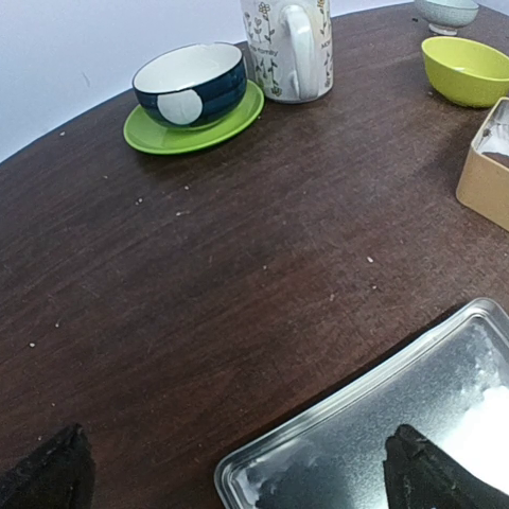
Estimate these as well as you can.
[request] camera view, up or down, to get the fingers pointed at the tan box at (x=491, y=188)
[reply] Up.
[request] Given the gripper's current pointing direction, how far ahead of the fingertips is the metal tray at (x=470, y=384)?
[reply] 6cm.
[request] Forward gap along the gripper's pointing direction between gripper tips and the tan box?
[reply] 15cm.
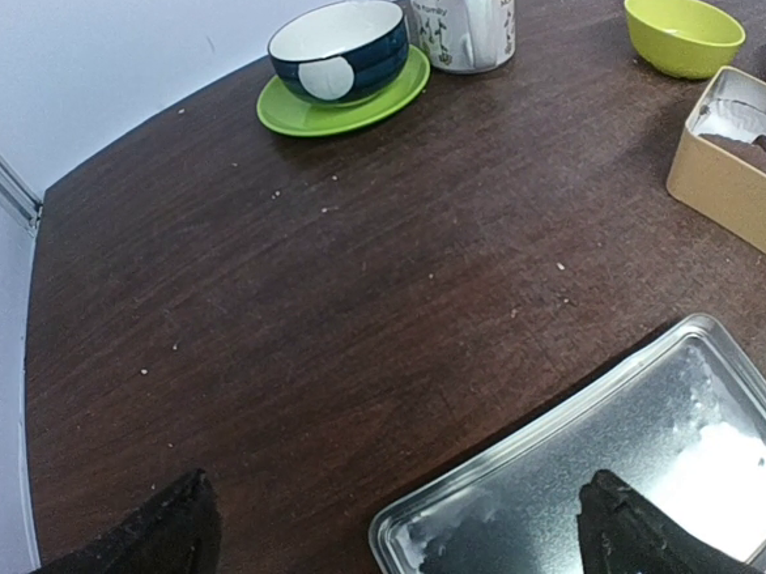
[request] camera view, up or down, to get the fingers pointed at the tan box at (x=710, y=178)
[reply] Up.
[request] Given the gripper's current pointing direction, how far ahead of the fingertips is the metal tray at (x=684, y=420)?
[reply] 6cm.
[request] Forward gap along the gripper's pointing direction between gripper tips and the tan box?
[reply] 15cm.
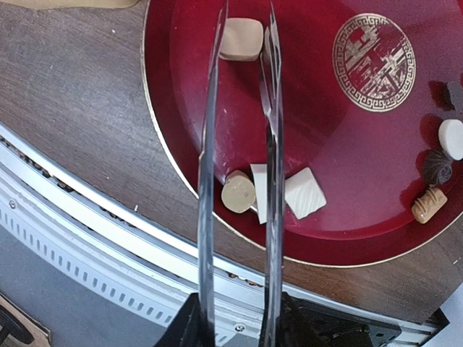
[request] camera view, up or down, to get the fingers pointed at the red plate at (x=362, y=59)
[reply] Up.
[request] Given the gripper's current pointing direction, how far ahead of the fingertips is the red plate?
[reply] 9cm.
